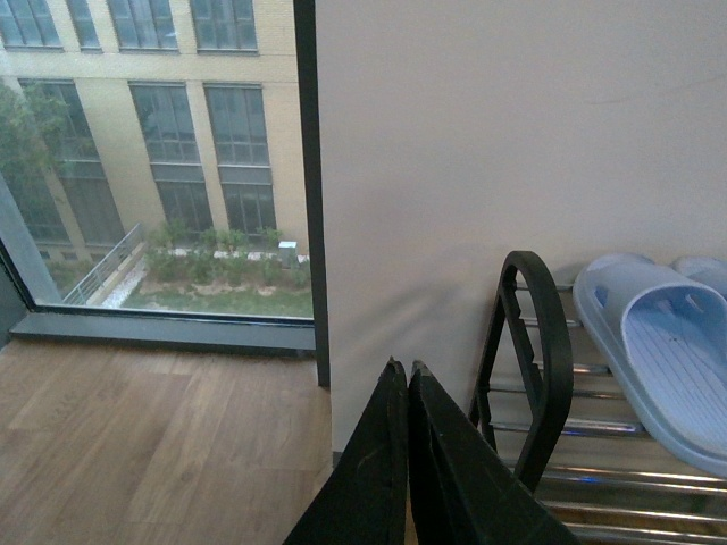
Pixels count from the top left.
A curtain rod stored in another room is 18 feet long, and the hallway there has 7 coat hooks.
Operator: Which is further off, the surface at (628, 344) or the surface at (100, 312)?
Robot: The surface at (100, 312)
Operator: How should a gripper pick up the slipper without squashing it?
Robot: Grip its edge gently
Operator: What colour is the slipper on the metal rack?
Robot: Light blue
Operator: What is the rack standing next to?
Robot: A white wall
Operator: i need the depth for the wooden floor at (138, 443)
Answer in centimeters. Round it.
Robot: 90 centimetres
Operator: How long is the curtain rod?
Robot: 18 feet
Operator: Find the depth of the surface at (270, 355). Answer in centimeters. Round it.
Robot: 111 centimetres
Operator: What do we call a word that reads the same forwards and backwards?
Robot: A word that reads the same in both directions is called a palindrome.
